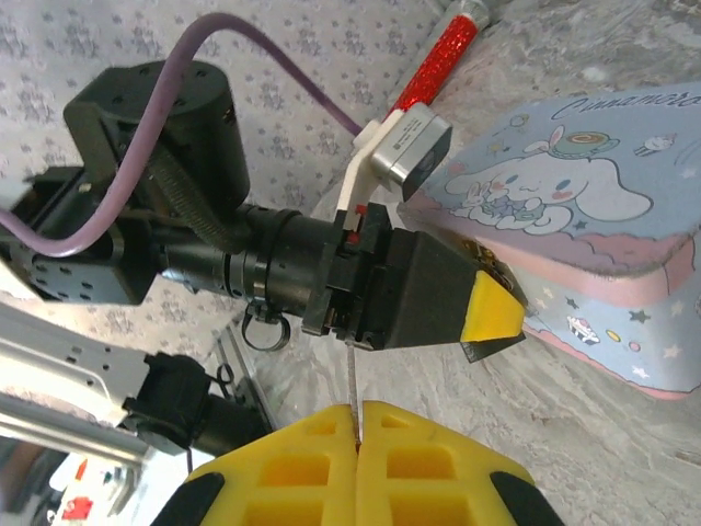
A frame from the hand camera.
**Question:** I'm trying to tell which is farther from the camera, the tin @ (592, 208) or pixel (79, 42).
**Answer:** Pixel (79, 42) sits farther back.

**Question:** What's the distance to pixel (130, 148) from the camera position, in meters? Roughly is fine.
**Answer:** Its depth is about 0.15 meters.

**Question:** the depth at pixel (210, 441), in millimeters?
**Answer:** Around 454 millimeters.

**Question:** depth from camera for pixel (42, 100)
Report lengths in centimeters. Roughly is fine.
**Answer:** Around 61 centimeters.

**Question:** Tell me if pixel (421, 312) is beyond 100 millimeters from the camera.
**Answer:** yes

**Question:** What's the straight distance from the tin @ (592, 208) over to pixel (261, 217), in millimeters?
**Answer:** It's about 158 millimeters.

